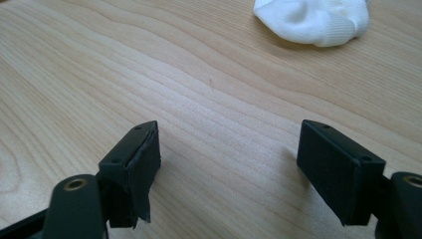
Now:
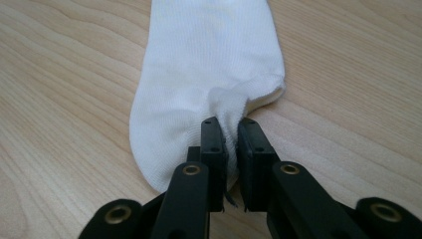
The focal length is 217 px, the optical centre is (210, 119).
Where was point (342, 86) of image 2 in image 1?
[395, 95]
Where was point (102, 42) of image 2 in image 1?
[144, 43]
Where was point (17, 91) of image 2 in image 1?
[56, 87]
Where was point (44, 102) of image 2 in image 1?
[85, 99]
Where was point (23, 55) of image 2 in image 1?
[63, 53]
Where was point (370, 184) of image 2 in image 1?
out of view
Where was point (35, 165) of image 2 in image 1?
[76, 164]
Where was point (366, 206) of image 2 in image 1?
on the gripper
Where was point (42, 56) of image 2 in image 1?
[82, 54]
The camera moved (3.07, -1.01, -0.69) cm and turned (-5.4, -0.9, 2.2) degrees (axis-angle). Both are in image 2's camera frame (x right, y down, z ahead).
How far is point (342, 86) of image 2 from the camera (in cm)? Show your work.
Same point in image 1: (395, 95)
Lens distortion: small
With the camera's turn undone = (395, 95) rotated by (5.4, 0.9, -2.2) degrees = (403, 66)
Shift in x = 403 - 342 = 61 px
Pixels from centre = 403 - 210 = 193 px
Depth = (focal length * move right - pixels from centre * move ahead) / shift = (217 * 3.07 - 193 * (-0.69)) / 61 = (666.19 - (-133.17)) / 61 = 799.36 / 61 = 13.1 cm
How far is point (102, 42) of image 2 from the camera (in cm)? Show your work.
Same point in image 1: (144, 43)
Lens distortion: small
With the camera's turn undone = (144, 43) rotated by (5.4, 0.9, -2.2) degrees = (142, 22)
Shift in x = 142 - 102 = 40 px
Pixels from centre = 142 - 210 = -68 px
Depth = (focal length * move right - pixels from centre * move ahead) / shift = (217 * 3.07 - (-68) * (-0.69)) / 40 = (666.19 - 46.92) / 40 = 619.27 / 40 = 15.5 cm
